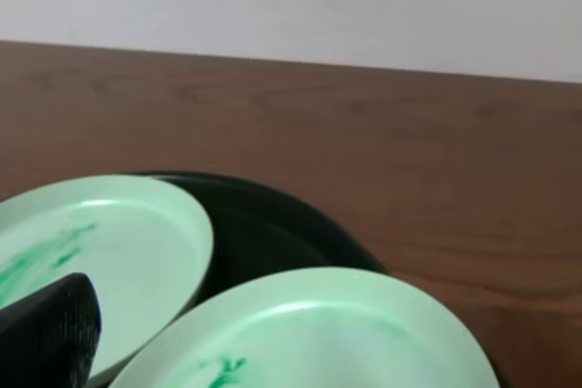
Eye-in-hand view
Prompt: Looking at the image, does the plate at (117, 228) sit to the right of the end effector?
Response: no

Prompt: In gripper-forward terms, how far away is the plate at (117, 228) from the tips?
Response: I'd say 23.0 cm.

